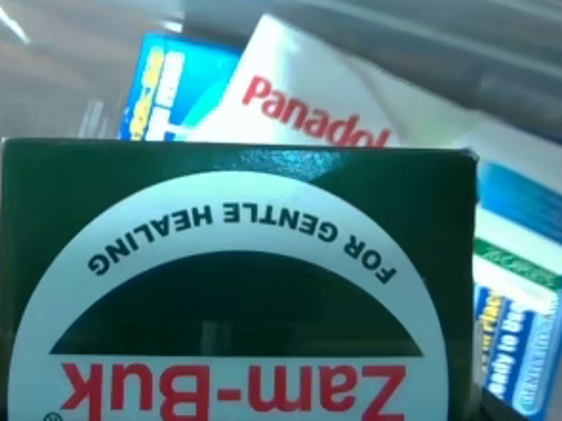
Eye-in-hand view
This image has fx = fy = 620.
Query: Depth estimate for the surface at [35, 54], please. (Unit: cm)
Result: 25.3
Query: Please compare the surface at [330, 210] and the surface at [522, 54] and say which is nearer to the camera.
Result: surface at [330, 210]
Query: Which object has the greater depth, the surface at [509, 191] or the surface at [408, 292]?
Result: surface at [509, 191]
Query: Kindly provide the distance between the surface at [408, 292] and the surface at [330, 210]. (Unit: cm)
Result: 1.5
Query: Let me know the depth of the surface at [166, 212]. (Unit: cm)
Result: 8.0
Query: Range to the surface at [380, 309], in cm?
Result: 8.2
